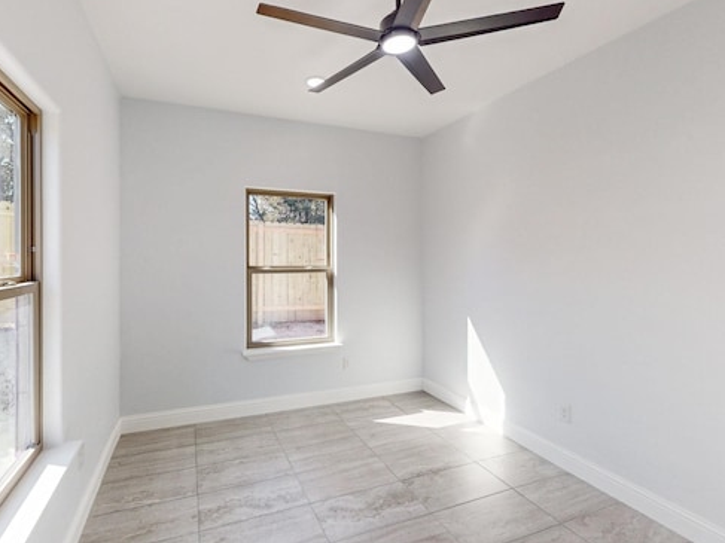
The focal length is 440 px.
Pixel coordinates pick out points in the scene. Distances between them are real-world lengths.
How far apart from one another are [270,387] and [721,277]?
3.48 meters

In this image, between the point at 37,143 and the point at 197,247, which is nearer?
the point at 37,143

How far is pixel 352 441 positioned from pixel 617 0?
3.30 meters

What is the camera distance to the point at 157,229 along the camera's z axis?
3756mm

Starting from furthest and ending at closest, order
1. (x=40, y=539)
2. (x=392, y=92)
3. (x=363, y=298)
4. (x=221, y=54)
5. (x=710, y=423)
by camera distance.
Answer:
(x=363, y=298), (x=392, y=92), (x=221, y=54), (x=710, y=423), (x=40, y=539)

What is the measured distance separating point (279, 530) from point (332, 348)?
2012 millimetres

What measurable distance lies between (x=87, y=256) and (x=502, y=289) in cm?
281

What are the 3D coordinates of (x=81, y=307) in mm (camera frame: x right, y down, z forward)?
(-1433, 179, 2395)

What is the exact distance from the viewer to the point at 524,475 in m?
2.84

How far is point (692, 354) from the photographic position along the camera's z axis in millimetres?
2125

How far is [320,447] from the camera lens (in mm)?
3369

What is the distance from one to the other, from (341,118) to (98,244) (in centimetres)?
223

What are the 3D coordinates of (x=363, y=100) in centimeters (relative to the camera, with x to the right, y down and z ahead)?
(2, -140, 355)

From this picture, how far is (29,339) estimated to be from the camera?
6.35 ft

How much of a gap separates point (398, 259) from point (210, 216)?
72.2 inches

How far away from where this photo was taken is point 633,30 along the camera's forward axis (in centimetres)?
233

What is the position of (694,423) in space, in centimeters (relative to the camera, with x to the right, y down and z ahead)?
(168, 77, 213)

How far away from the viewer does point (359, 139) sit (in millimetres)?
4347

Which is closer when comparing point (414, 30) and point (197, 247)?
point (414, 30)

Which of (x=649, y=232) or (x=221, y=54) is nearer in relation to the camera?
(x=649, y=232)

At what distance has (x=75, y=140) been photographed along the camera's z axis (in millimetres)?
2254

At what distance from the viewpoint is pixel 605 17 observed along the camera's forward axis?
223 centimetres

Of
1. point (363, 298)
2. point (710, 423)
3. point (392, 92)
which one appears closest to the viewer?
point (710, 423)
